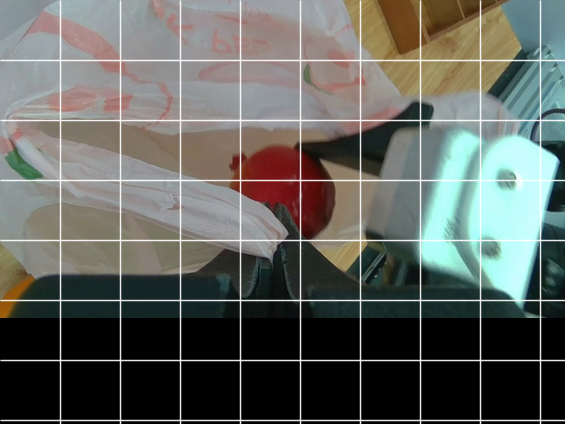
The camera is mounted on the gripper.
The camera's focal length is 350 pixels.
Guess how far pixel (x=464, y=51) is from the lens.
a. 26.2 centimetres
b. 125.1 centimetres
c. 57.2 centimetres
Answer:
c
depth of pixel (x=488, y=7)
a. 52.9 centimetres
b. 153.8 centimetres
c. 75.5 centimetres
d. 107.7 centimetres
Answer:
a
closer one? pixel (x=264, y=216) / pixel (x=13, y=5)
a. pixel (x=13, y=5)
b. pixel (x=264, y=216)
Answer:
b
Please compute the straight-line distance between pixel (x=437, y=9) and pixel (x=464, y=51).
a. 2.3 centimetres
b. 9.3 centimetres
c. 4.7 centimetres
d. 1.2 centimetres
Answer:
b
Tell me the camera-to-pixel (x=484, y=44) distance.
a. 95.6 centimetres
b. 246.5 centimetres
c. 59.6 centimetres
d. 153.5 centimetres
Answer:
c
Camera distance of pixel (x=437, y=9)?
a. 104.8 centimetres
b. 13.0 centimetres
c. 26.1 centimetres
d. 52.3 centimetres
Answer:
d
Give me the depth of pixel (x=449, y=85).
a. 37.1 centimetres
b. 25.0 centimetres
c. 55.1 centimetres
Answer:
c
